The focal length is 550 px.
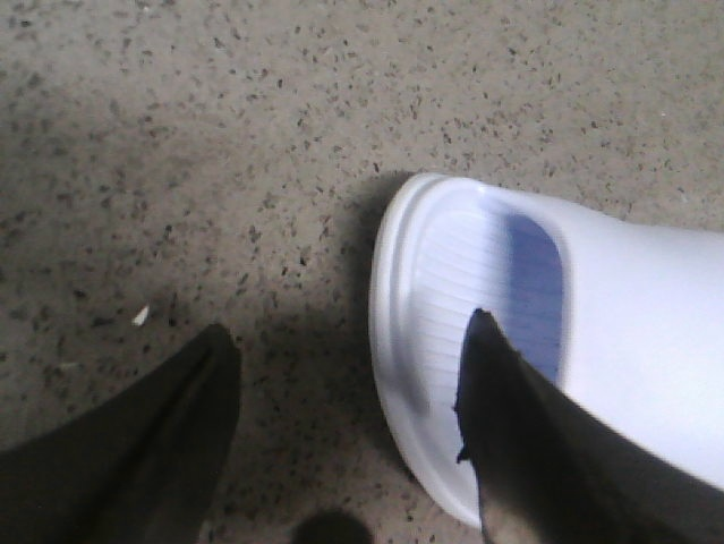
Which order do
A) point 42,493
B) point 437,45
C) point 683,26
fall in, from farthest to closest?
point 683,26, point 437,45, point 42,493

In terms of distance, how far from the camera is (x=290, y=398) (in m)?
0.149

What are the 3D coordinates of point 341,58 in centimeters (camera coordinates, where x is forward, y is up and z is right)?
(17.2, 6.7, -0.6)

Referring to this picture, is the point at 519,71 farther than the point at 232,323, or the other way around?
the point at 519,71

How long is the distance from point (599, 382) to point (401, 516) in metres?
0.066

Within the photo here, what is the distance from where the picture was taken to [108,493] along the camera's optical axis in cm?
6.7

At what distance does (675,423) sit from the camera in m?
0.153

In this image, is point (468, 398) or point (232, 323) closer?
point (468, 398)

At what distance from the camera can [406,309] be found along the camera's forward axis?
138 millimetres

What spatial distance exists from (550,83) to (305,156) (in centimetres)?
11.8

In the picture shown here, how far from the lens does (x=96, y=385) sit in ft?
0.416

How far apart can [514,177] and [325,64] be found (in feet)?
0.265

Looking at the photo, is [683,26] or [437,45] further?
[683,26]

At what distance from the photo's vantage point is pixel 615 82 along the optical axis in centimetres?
24.3

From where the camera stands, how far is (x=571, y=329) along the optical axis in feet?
0.484

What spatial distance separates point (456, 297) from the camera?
15.5 cm

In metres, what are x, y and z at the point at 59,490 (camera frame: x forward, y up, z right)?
(0.064, -0.025, -0.034)

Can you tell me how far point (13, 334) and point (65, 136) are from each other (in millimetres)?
46

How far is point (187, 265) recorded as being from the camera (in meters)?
0.140

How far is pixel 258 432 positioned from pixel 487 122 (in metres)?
0.131

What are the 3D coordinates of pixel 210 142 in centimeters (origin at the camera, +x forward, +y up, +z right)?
(14.7, 3.5, -4.0)

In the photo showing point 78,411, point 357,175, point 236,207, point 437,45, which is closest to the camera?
point 78,411

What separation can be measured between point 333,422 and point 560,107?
15.4cm
